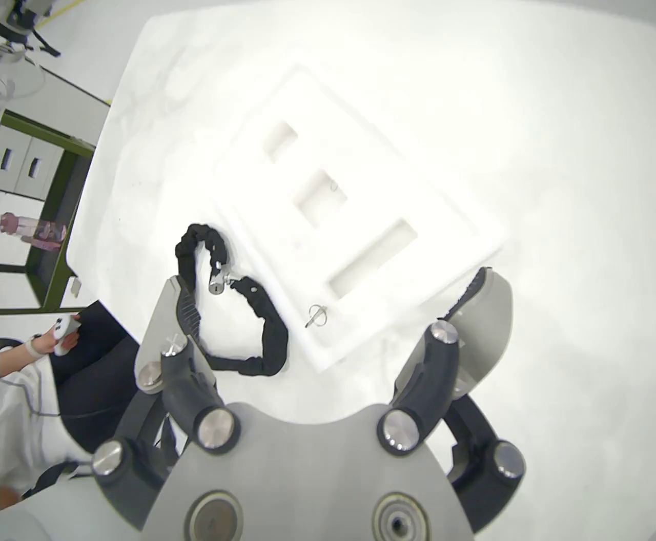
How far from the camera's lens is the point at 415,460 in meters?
0.052

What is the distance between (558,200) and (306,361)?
29.2 cm

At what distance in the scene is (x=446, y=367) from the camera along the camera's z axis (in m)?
0.073

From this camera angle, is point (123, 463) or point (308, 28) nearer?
point (123, 463)

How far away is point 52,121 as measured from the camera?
885mm

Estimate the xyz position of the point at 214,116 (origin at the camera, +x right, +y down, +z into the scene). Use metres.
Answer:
(-0.158, -0.227, 0.376)

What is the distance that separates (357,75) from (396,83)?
0.162ft

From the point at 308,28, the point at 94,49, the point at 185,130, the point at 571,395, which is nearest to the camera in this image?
the point at 571,395

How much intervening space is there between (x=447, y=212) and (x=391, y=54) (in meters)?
0.203

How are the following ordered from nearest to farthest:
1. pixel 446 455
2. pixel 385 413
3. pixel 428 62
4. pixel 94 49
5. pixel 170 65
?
pixel 385 413 → pixel 446 455 → pixel 428 62 → pixel 170 65 → pixel 94 49

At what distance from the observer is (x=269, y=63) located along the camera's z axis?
33.7 cm

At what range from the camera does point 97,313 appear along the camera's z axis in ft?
2.244

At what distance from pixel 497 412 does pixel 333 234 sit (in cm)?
21.9

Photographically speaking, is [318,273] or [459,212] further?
[318,273]

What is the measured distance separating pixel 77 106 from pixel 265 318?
1361 millimetres

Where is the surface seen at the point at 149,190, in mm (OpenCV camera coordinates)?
(-297, -128, 433)

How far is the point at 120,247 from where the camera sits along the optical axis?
460mm

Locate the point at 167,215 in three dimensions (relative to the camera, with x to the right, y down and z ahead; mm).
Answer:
(-249, -77, 408)

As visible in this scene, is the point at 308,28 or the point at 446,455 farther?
the point at 308,28

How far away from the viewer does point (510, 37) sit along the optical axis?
0.696 ft

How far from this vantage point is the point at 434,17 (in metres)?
0.245

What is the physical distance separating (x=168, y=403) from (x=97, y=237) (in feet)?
1.980

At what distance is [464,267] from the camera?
19.6 centimetres
